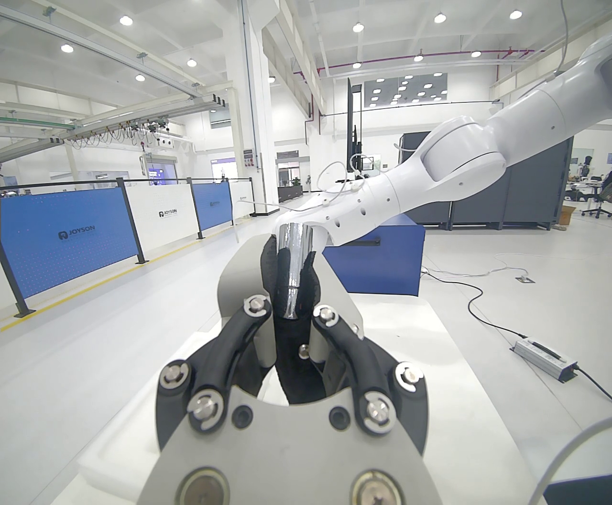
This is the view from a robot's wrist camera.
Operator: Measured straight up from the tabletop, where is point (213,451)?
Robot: 27.1 centimetres
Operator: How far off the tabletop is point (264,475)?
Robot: 27.0 centimetres
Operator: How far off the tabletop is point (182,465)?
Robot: 27.0 centimetres
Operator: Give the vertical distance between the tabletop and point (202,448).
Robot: 27.1 centimetres
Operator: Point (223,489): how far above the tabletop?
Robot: 26.9 centimetres
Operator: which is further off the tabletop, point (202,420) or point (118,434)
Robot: point (202,420)
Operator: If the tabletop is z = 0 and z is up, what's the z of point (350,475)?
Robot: 27.0 centimetres
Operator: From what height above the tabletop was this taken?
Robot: 33.3 centimetres
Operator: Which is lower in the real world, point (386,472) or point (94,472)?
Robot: point (94,472)
